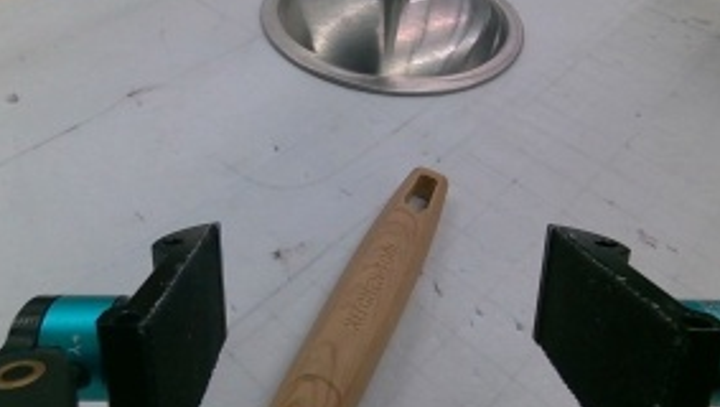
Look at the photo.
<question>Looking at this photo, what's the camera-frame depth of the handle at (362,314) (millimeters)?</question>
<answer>About 169mm.</answer>
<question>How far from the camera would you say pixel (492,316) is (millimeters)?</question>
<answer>Pixel (492,316) sits about 194mm away.</answer>
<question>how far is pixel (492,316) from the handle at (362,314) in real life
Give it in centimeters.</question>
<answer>Estimated: 5.2cm.</answer>
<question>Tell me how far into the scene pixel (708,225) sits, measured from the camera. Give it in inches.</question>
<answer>Looks like 9.3in.</answer>
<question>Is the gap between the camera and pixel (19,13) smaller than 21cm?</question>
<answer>no</answer>
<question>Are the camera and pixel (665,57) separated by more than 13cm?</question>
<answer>yes</answer>
